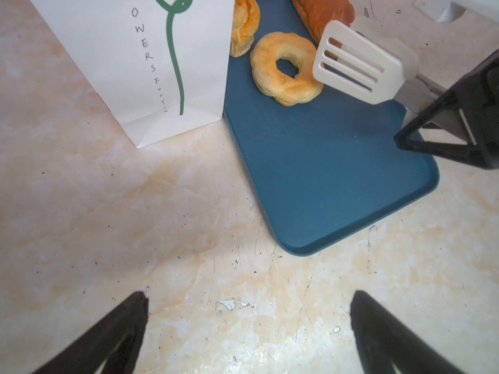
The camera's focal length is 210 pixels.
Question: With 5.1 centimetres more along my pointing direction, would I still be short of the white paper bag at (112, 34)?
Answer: yes

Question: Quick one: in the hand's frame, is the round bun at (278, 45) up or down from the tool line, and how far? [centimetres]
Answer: 11.6 up

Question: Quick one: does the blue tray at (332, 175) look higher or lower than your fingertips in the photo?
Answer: higher

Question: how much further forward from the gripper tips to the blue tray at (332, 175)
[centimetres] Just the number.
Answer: 19.3

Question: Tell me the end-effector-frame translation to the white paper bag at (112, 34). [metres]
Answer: 0.082 left, 0.107 up, 0.093 forward

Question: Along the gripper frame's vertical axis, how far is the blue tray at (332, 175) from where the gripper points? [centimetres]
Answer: 2.9 down

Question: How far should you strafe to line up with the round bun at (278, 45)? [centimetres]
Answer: 4.4 right

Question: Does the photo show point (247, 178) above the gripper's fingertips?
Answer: yes

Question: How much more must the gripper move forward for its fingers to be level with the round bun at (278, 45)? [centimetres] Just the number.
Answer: 26.7

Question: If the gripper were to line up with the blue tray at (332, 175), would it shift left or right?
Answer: right

